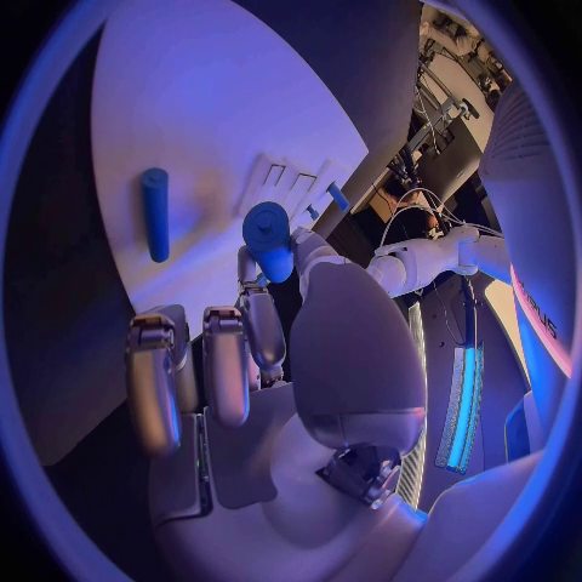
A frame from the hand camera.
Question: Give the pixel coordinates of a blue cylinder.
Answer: (154,212)

